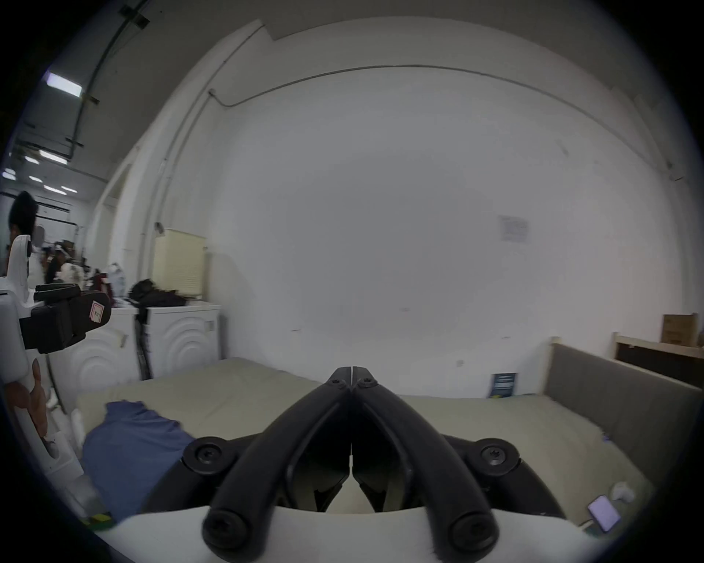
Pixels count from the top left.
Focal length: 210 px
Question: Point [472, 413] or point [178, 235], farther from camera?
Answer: point [178, 235]

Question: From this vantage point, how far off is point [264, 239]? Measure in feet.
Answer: 4.5 feet

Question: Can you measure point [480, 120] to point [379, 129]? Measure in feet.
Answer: 2.6 feet

